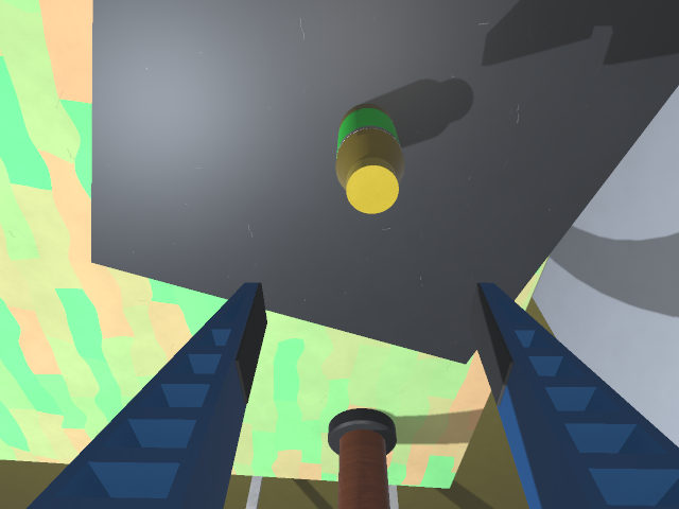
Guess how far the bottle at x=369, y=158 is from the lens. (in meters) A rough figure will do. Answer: around 0.23m
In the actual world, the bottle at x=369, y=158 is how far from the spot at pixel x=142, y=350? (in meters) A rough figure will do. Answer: around 0.38m
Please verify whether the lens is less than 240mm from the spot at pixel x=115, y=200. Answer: no
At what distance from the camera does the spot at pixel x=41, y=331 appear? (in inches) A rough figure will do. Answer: around 18in
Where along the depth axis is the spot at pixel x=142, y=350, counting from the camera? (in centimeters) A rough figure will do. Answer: around 47cm
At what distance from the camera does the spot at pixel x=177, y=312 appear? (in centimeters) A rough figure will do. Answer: around 44cm
